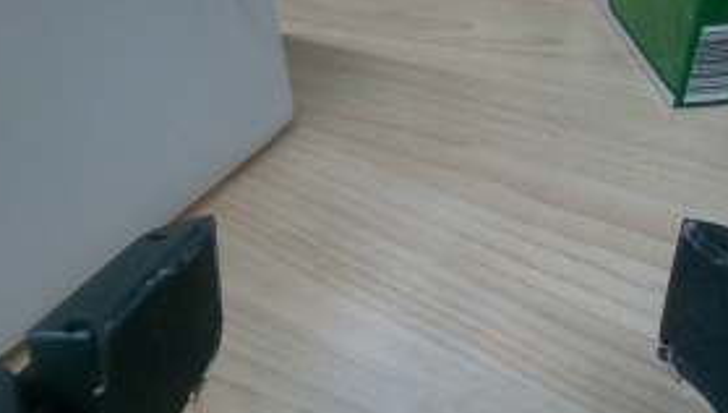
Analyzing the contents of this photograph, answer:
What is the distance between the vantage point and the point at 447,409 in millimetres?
137

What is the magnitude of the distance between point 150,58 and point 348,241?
8.1cm

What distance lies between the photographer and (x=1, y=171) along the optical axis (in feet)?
0.466

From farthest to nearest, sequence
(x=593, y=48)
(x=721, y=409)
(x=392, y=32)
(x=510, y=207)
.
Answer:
(x=392, y=32), (x=593, y=48), (x=510, y=207), (x=721, y=409)

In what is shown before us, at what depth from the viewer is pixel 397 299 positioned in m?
0.165

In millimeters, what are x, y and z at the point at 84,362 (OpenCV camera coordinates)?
(-30, 17, 62)

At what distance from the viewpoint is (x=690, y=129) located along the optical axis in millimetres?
207

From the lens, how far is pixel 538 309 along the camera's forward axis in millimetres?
155

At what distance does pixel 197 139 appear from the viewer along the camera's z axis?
0.637ft

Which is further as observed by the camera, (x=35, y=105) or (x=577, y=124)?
(x=577, y=124)

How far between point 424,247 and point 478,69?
0.115m

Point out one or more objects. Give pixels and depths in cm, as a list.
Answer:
- bin wall [30,69]: 14.1 cm

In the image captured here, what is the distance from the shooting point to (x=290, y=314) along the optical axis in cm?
16.5

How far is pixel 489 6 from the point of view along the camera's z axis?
12.21 inches

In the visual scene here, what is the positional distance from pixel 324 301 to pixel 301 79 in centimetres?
13.8

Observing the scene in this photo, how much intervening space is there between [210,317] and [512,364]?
8.6 centimetres

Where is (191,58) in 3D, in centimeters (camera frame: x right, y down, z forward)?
(-5.4, -4.6, 18.2)

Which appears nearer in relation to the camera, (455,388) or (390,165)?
(455,388)
